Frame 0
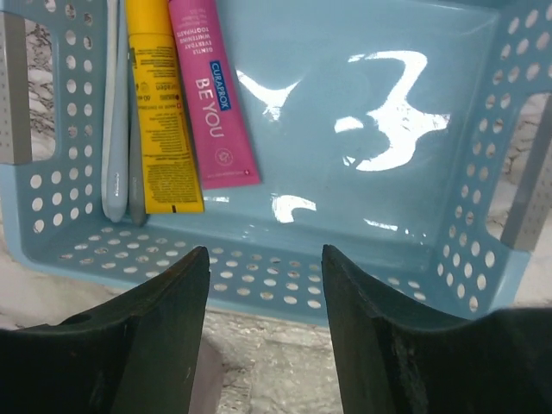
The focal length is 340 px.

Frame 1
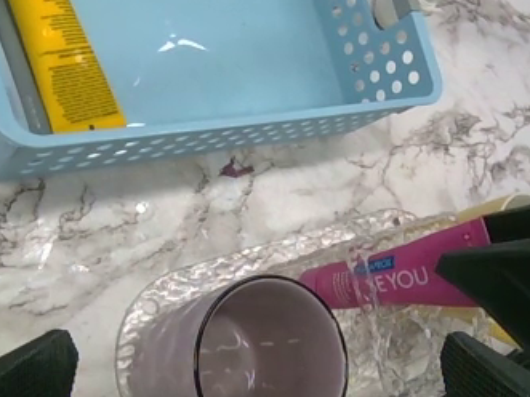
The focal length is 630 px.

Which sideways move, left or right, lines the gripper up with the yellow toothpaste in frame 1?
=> left
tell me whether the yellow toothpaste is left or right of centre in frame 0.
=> left
